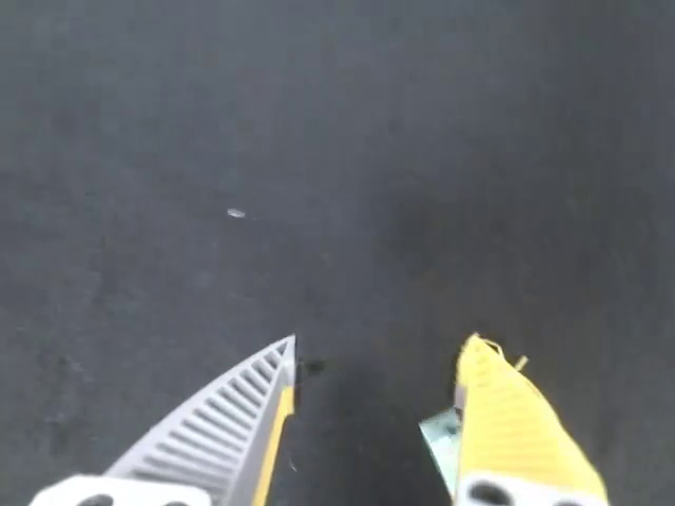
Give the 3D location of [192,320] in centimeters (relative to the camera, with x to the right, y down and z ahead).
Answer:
(-4.9, 2.6, 17.6)

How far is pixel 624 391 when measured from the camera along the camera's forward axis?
197 mm

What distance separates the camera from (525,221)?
7.08 inches

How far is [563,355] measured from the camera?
0.192m

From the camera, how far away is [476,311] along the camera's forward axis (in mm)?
185

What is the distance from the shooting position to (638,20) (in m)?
0.170

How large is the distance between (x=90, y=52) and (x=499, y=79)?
13.8 centimetres

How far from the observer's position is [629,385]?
197mm

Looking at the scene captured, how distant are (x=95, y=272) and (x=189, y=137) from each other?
2.29 inches

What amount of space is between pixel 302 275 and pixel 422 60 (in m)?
0.086

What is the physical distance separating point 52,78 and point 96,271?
0.214 ft

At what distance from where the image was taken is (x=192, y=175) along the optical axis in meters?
0.166

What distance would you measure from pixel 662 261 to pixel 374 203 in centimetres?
11.6

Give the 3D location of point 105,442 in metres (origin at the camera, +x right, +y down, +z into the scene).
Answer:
(-0.083, 0.073, 0.182)

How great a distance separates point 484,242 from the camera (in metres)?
0.180

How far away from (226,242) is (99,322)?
0.054 meters

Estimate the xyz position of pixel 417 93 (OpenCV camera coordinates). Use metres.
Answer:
(0.032, -0.054, 0.167)

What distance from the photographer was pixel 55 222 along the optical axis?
0.542 ft
